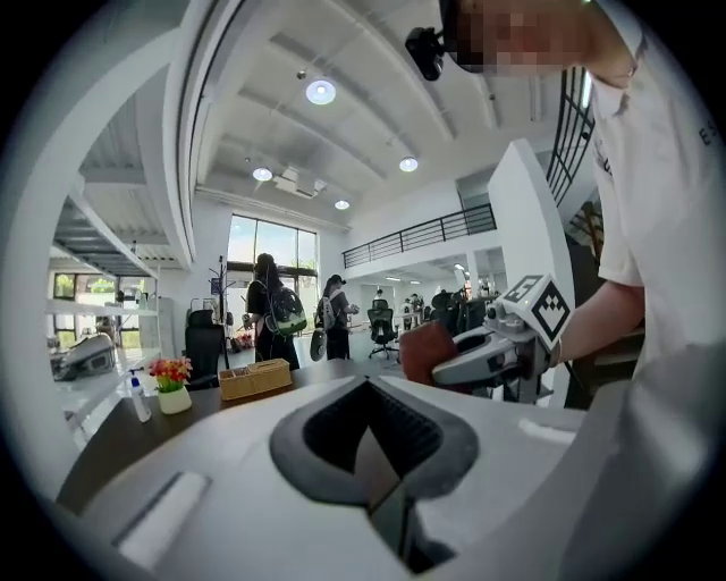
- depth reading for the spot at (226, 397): 50 cm
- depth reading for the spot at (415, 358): 20 cm
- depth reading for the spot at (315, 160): 497 cm
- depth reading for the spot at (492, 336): 19 cm
